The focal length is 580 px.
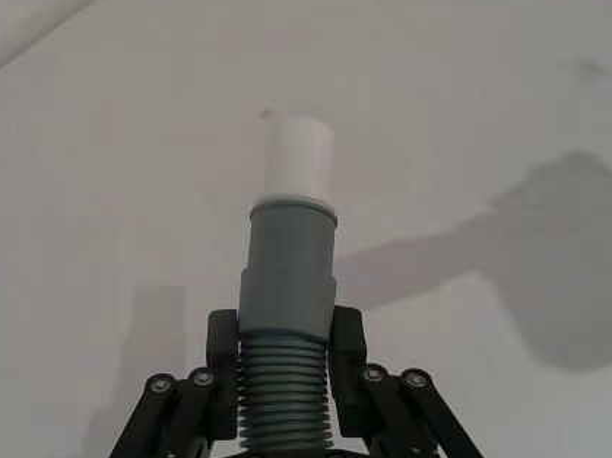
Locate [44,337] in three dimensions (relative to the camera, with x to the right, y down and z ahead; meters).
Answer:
(-0.111, 0.046, 0.234)

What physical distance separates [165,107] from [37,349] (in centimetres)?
14.2

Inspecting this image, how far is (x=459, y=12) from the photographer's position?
356 mm

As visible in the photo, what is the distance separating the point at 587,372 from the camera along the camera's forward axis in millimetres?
244

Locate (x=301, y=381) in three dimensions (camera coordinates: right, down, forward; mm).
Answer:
(-1, 40, 150)

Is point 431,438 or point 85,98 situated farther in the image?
point 85,98

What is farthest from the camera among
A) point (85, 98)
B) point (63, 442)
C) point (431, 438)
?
point (85, 98)

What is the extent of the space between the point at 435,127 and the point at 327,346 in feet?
0.603

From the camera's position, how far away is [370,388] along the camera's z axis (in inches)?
5.69

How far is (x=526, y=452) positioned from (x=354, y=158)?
15.4 centimetres

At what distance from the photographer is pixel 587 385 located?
241mm

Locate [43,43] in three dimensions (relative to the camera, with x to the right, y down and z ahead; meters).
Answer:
(-0.151, -0.107, 0.325)

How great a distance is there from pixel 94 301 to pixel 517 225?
19.8 centimetres

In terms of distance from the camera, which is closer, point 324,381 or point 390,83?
point 324,381

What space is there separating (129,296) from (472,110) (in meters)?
0.202

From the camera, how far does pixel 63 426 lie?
216 mm

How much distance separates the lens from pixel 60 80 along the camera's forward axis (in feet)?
1.022

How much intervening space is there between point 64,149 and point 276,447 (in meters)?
0.208

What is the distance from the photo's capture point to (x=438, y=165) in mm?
296

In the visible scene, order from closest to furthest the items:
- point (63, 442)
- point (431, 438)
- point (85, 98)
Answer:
point (431, 438) → point (63, 442) → point (85, 98)

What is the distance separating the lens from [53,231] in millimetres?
262

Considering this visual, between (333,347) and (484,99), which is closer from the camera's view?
(333,347)

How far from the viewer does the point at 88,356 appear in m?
0.231
